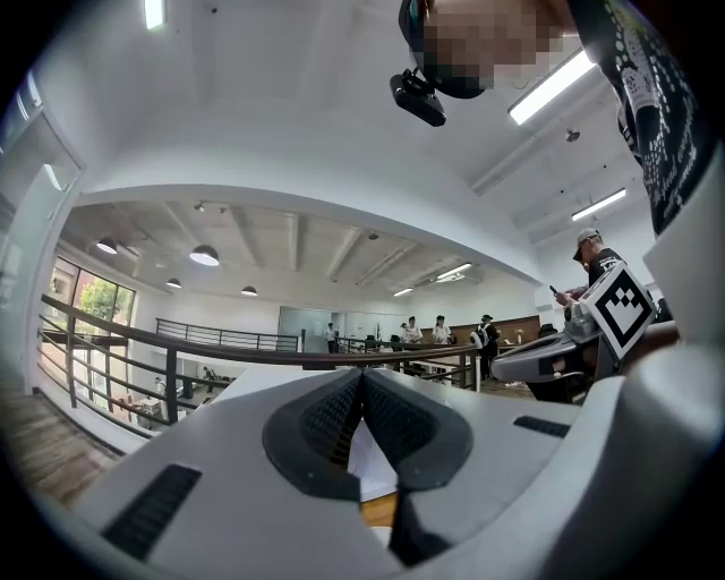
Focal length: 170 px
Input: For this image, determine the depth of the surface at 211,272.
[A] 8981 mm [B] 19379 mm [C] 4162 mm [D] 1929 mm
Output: [C] 4162 mm
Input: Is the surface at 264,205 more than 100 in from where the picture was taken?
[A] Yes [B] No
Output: [B] No
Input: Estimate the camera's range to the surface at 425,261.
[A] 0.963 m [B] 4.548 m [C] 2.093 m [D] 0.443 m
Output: [B] 4.548 m
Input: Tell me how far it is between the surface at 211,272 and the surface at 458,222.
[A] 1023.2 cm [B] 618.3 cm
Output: [B] 618.3 cm
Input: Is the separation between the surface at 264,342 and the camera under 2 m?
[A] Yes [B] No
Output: [B] No
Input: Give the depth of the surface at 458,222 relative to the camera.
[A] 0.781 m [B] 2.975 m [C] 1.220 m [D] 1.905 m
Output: [D] 1.905 m
